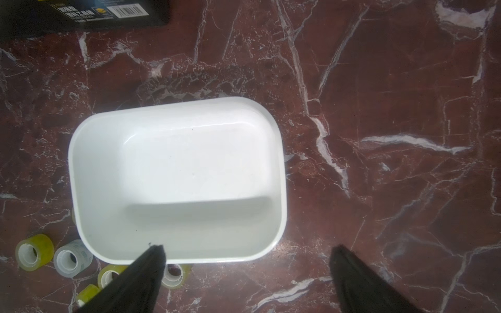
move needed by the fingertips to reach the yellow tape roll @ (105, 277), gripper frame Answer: 21.5 cm to the left, 18.8 cm down and 9.6 cm forward
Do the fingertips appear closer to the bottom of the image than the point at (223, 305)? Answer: no
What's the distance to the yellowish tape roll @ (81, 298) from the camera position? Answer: roughly 25.8 cm
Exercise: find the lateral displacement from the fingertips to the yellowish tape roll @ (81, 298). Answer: 24.4 cm to the left
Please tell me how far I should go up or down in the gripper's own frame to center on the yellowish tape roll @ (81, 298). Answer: 20.5 cm down
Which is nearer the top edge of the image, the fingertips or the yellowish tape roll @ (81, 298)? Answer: the fingertips
